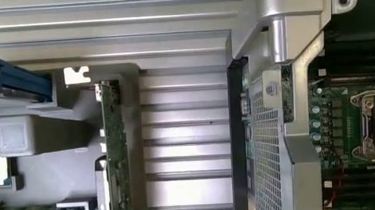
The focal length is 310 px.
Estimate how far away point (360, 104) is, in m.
0.33
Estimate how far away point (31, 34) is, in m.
0.35
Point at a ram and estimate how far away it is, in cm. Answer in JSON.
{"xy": [27, 209], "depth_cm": 33.7}
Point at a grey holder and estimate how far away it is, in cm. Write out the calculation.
Position in the image: (48, 148)
Edge pixels: (45, 117), (47, 152)
Size in the image = √((47 − 45)² + (152 − 117)²) = 35 px
Physical size ≈ 2.7 cm
Distance = focal length × physical size / size in the image = 310 × 2.7 / 35 = 23.9 cm
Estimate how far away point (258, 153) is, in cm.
27.5
